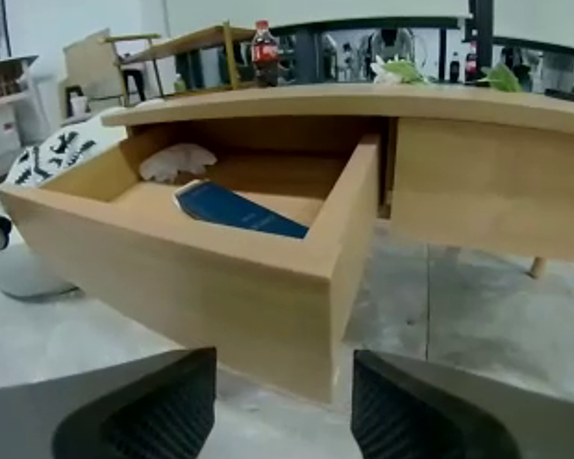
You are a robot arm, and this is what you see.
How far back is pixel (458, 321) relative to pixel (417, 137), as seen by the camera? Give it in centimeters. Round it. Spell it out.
thirty-two centimetres
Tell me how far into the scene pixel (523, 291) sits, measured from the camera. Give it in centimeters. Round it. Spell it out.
fifty-five centimetres
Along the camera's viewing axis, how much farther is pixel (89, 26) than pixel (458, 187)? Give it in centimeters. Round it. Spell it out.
one hundred twenty-four centimetres
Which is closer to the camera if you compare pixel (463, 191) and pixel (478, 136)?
pixel (478, 136)
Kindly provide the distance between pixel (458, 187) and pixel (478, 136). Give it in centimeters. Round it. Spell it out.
five centimetres
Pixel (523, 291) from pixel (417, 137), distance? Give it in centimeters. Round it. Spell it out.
sixty-two centimetres
